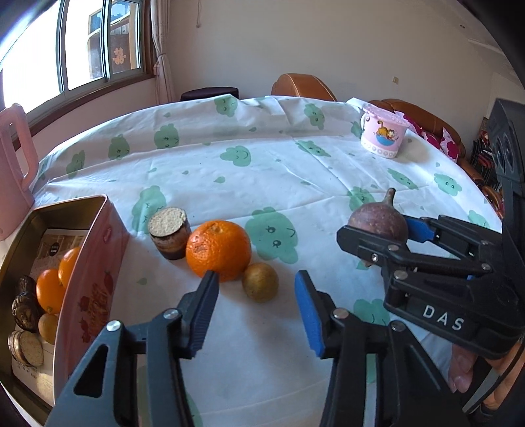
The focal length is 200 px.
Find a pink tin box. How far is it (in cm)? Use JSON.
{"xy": [95, 263], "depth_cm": 10.9}
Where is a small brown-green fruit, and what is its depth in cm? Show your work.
Pixel: (260, 281)
Edge pixels: (260, 262), (260, 303)
Size in the image = 303 - 262 = 41 px
Real size: about 2.7 cm
Distance = focal length * real size / size in the image = 200 * 2.7 / 41 = 13.2 cm
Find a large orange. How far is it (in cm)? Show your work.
Pixel: (218, 250)
Edge pixels: (187, 242), (251, 258)
Size in the image = sqrt((251 - 187)^2 + (258 - 242)^2) = 66 px
Real size: about 4.5 cm
Distance = focal length * real size / size in the image = 200 * 4.5 / 66 = 13.6 cm
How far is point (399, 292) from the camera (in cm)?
6.7
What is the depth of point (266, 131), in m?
0.33
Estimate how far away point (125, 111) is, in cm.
127.6
